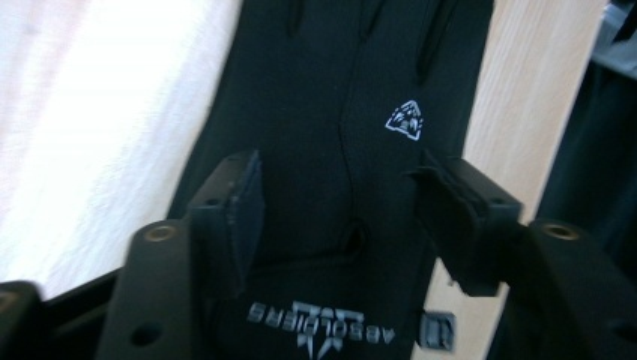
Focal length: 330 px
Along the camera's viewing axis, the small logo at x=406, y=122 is 0.12m out.
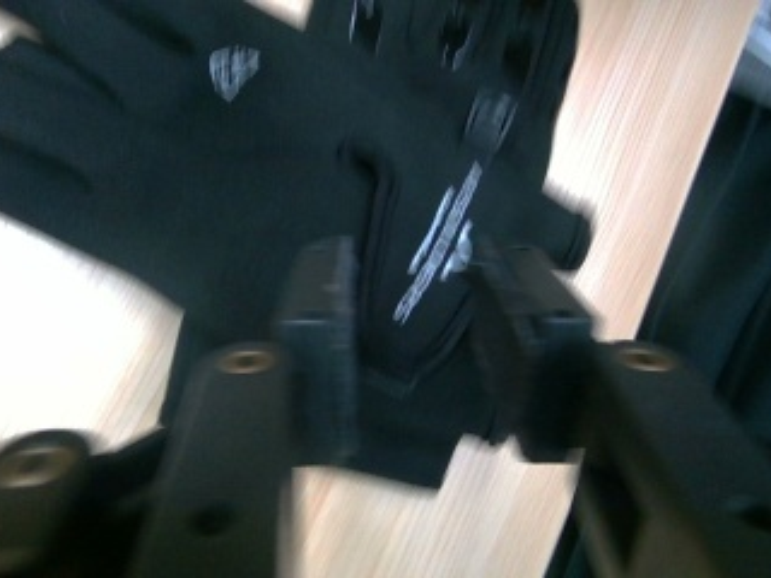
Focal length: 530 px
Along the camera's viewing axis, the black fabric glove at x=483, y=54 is 0.18m out.
